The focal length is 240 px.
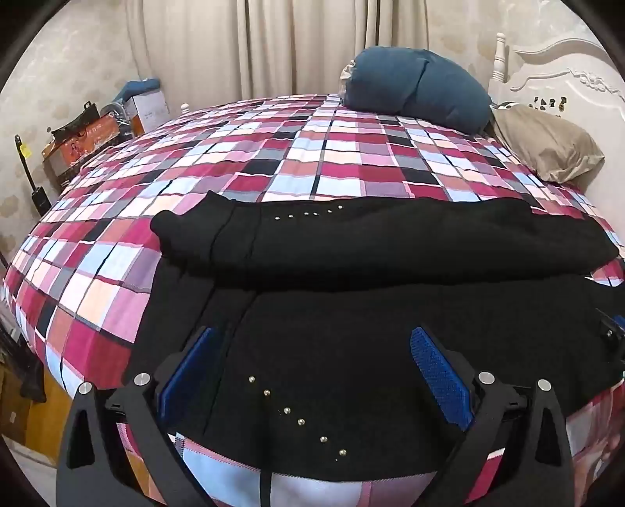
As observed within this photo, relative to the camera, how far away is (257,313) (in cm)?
18.2

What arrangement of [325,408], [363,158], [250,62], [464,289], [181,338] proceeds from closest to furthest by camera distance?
[325,408], [181,338], [464,289], [363,158], [250,62]

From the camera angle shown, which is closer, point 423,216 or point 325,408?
point 325,408

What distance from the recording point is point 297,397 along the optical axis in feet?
0.450

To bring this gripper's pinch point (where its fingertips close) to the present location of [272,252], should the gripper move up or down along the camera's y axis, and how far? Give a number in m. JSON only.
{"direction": "up", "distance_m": 0.041}

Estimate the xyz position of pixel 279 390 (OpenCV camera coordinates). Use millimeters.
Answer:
(-22, 85, 140)

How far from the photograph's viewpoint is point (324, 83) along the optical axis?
47.57 inches

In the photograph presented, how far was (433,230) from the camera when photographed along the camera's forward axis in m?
0.200

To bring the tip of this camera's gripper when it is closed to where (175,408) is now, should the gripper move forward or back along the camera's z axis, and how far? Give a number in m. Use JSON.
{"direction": "back", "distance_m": 0.069}

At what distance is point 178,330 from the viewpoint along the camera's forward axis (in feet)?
0.553

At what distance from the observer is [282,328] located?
0.568 feet

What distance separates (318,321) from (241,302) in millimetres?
65

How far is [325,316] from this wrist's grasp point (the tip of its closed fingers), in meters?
0.051

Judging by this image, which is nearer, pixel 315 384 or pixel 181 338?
pixel 315 384

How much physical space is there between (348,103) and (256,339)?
2.719 ft

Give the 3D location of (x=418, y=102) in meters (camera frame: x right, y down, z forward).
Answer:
(0.340, -0.515, 0.596)

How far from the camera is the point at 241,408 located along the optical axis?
0.130 metres

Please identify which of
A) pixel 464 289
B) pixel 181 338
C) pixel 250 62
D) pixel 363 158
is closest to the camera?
pixel 181 338

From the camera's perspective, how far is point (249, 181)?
0.343 meters

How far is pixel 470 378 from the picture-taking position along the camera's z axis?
0.223 feet

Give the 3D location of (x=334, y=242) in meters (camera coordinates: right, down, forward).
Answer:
(0.017, -0.015, 0.194)

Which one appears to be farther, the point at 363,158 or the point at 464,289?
the point at 363,158

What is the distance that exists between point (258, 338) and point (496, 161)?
68.1cm

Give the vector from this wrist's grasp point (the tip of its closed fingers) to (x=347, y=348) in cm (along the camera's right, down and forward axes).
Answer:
(2.4, 2.7, 3.0)

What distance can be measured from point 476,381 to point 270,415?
122mm

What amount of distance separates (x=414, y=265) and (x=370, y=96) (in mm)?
710

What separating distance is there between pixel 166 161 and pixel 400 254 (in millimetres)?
560
